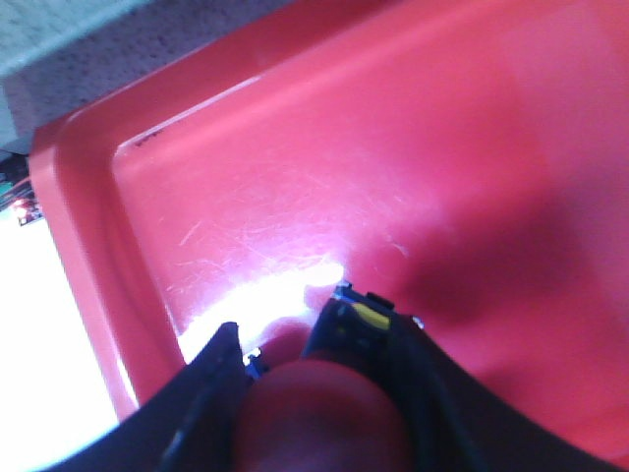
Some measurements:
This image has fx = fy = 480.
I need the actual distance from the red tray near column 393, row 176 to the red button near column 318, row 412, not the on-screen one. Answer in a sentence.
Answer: The real-world distance between the red tray near column 393, row 176 and the red button near column 318, row 412 is approximately 15.1 cm.
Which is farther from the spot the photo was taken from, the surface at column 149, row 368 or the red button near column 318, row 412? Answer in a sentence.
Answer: Measured from the camera, the farther of the surface at column 149, row 368 and the red button near column 318, row 412 is the surface at column 149, row 368.
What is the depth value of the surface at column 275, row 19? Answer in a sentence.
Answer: The camera depth at the surface at column 275, row 19 is 20.4 cm.
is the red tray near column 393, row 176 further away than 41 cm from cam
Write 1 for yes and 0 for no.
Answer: 0
